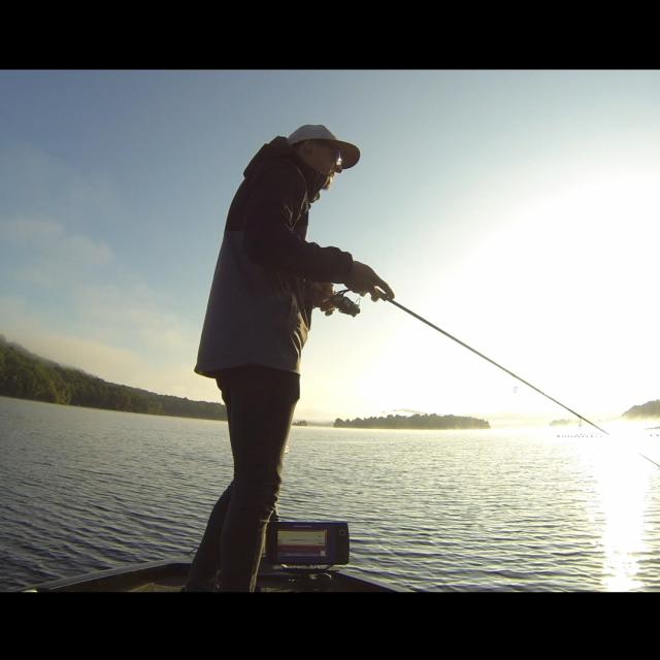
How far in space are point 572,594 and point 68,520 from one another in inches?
588

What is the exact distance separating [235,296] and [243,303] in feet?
0.24

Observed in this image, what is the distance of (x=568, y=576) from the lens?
979 cm

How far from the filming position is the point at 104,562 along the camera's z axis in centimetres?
1027

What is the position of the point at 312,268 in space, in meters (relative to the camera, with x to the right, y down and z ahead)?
(-0.08, -0.30, 2.51)

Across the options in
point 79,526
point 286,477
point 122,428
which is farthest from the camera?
point 122,428

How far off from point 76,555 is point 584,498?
71.2 ft

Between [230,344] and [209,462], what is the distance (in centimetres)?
3169

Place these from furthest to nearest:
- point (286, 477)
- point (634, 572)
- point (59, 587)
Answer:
1. point (286, 477)
2. point (634, 572)
3. point (59, 587)

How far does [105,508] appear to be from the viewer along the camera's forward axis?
1568cm

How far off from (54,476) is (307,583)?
21224 millimetres

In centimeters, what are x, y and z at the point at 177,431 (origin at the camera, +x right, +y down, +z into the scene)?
(-2330, 1556, 7925)

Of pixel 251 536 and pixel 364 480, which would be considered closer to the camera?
pixel 251 536

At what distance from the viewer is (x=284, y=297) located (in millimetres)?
2588

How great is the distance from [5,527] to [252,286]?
13.6m

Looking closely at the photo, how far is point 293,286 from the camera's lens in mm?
2682

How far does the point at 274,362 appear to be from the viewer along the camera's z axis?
8.05 feet

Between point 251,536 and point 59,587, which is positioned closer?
point 251,536

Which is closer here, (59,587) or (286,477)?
(59,587)

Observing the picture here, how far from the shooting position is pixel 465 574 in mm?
9586

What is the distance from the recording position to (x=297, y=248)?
2.48 m

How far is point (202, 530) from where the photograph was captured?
43.3 ft

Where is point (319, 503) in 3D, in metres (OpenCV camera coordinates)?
(-0.38, 6.12, 18.23)
